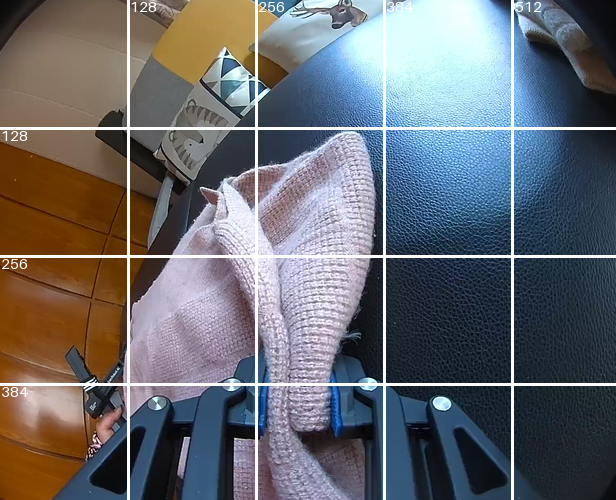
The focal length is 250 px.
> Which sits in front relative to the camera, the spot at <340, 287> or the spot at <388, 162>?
The spot at <340, 287>.
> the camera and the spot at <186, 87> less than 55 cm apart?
No.
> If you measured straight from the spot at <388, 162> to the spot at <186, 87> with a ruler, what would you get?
91.1 cm.
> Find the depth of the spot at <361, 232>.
10.9 cm.
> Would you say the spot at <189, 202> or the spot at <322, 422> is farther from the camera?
The spot at <189, 202>.
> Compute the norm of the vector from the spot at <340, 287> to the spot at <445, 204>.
7.2 cm.
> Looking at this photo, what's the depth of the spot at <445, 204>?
11.2 cm.
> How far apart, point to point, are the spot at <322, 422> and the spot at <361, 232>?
8.0 cm.
